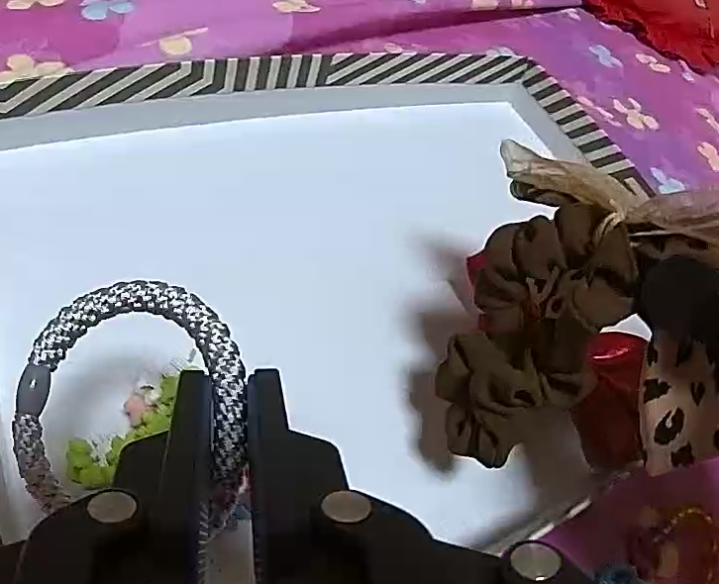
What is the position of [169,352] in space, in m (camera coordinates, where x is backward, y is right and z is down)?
(-0.203, -0.065, 0.022)

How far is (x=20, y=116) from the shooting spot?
218 millimetres

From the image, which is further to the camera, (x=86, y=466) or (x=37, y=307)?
(x=37, y=307)

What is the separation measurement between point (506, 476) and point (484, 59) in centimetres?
23.3

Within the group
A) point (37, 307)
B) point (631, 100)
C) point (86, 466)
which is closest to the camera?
point (86, 466)

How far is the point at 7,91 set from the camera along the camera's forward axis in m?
0.21

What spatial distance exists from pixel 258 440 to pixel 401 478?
118mm

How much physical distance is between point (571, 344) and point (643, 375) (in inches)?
0.93

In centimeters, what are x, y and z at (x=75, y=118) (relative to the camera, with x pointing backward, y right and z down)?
(-23.4, -12.1, -7.5)

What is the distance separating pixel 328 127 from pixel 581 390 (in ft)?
0.62

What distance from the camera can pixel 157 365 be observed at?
0.651 ft

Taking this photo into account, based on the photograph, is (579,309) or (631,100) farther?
(631,100)

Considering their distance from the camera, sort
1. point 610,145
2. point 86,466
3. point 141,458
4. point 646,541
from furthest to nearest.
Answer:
1. point 610,145
2. point 646,541
3. point 86,466
4. point 141,458

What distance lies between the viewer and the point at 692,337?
0.461 ft

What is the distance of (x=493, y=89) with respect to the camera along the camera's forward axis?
1.173 feet

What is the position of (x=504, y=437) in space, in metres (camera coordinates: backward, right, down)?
(-0.186, 0.047, 0.046)

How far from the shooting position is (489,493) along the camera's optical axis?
0.21 metres

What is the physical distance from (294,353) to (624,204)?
0.12 meters

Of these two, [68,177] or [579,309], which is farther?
[68,177]

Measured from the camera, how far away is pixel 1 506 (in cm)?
14.3

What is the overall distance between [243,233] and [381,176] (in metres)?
0.08

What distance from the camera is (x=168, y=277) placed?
0.22m

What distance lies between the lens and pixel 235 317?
8.68 inches
